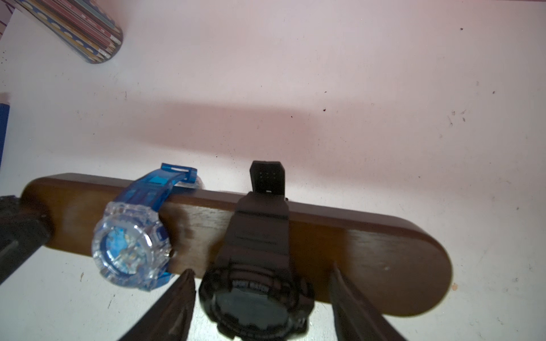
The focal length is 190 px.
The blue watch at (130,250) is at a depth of 9.3 centimeters.
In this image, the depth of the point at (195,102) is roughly 30.1 centimeters.
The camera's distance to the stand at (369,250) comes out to 9.1 centimeters.
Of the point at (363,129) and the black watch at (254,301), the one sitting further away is the point at (363,129).
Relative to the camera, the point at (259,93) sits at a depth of 29.2 centimeters.
